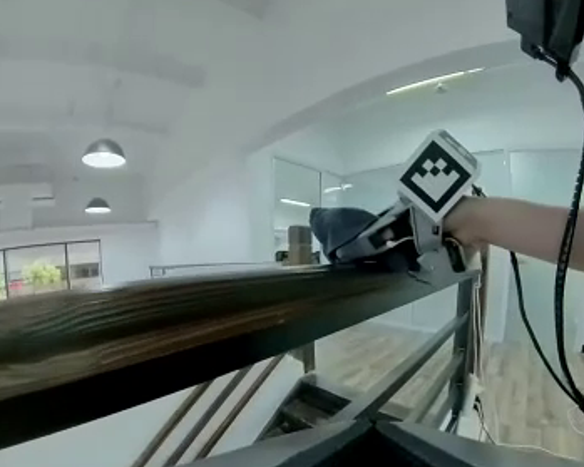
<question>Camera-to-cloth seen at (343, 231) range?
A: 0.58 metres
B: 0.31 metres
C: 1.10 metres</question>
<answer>B</answer>
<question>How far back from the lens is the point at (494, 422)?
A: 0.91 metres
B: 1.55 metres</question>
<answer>A</answer>
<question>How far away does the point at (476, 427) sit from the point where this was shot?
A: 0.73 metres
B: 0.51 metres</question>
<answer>A</answer>
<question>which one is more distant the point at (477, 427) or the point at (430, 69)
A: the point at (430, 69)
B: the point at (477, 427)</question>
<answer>A</answer>
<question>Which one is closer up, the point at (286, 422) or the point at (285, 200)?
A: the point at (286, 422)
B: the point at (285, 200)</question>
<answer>A</answer>
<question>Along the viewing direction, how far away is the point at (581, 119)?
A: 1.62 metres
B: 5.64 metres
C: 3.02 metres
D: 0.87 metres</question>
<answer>A</answer>
